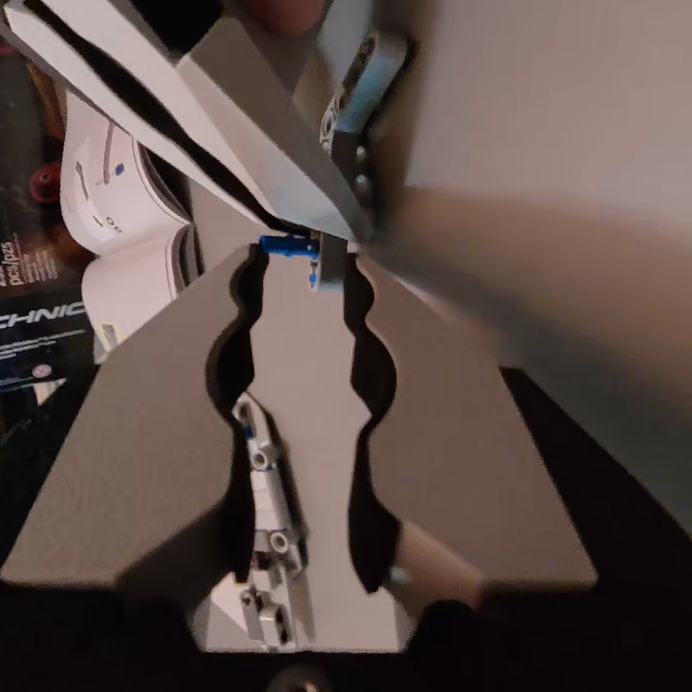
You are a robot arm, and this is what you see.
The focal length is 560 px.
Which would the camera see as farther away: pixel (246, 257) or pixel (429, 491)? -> pixel (246, 257)
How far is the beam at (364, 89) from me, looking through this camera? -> 133 mm
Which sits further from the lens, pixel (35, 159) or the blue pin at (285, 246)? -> pixel (35, 159)
